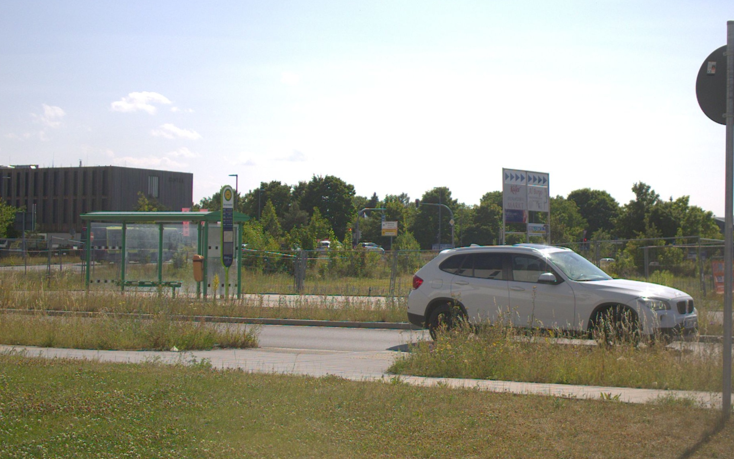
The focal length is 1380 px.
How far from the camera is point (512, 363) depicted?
1560cm

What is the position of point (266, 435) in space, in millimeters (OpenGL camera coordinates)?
(-666, -1354, -9134)

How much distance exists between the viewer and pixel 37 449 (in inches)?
325

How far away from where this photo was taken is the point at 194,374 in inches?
500

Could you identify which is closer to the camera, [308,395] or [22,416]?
[22,416]

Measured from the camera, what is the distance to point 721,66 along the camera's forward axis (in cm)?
1013

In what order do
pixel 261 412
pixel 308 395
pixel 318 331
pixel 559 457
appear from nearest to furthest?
pixel 559 457 → pixel 261 412 → pixel 308 395 → pixel 318 331

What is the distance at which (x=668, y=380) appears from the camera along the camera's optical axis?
1428 cm

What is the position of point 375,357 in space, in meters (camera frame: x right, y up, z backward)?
(0.11, -1.71, -18.63)

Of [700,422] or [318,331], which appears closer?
[700,422]

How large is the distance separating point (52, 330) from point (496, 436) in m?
11.8

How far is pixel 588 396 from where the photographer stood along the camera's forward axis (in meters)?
12.8

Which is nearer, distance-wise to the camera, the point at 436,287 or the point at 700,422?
the point at 700,422

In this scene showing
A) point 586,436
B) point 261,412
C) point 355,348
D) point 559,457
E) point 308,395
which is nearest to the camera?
point 559,457

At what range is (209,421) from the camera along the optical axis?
971cm

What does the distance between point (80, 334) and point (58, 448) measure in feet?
37.2

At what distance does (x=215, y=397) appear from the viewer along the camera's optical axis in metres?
10.9

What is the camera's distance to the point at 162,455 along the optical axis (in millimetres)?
8222

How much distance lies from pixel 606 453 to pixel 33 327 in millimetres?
12978

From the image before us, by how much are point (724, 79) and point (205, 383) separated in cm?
490

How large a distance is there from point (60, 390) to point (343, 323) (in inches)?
583

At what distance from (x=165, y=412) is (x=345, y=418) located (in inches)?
51.9

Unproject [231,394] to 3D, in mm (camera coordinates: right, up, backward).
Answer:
(-1098, -1330, -11216)
